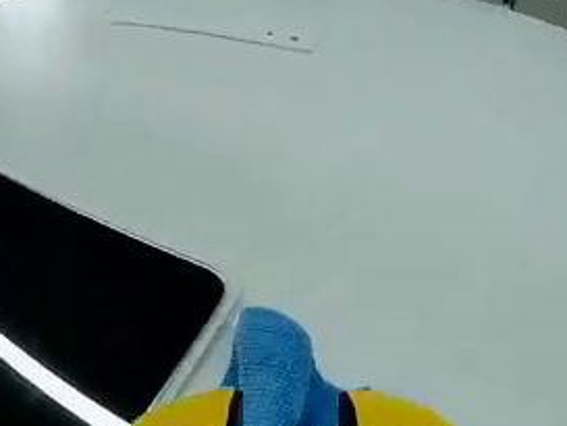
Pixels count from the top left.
A string stretched from point x=181, y=136 to point x=433, y=71 would measure 11.7 inches.
Between point x=418, y=102 and point x=522, y=154, the one that comes first in depth is point x=522, y=154.
From the viewpoint of this photo, point x=90, y=28 is 20.4 inches away.
Measured in 3D, the distance from point x=543, y=271 to point x=418, y=102 is 8.3 inches.
The distance between the lens and point x=433, y=71 is 17.9 inches.
Relative to the camera, point x=181, y=136 is deeper than point x=543, y=271 by 3.3 inches.
In the real scene, point x=522, y=154 and point x=90, y=28 are separated by 21.4 inches, point to point.
